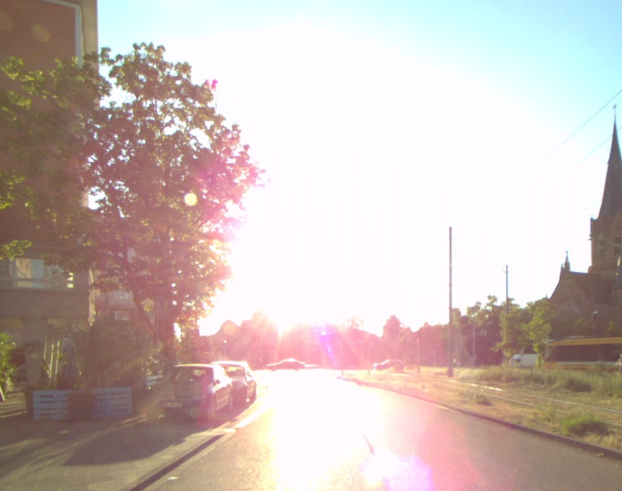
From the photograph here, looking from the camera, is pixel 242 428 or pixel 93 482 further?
pixel 242 428

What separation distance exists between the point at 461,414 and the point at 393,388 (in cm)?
1072

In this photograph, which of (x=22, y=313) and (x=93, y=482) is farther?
(x=22, y=313)

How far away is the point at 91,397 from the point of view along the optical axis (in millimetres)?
13538

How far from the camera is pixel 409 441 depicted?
30.8ft

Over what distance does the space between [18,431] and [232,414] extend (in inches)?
230

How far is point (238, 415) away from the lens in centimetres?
1548

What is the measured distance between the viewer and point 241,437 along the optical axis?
10.9m

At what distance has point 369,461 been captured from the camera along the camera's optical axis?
7.88m

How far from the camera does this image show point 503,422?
35.9ft

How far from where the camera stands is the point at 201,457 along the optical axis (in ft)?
28.7

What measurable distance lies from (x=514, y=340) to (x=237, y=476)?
106ft

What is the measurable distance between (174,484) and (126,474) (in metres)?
0.89

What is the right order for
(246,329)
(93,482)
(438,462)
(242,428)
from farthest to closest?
(246,329)
(242,428)
(438,462)
(93,482)

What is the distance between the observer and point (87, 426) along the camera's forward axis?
12.6 m

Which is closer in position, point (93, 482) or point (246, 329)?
point (93, 482)

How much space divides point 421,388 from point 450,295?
696 inches

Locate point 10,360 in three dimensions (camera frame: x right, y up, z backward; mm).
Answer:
(-10348, -4065, -18232)

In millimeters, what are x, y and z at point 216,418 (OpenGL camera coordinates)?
(-2687, -4961, -14470)

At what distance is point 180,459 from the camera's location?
8.24 m

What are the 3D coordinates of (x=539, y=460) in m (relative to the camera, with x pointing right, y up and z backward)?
(3.51, -3.26, -7.33)

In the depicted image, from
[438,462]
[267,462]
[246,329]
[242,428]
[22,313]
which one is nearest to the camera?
[438,462]

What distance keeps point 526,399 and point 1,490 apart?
15.9m
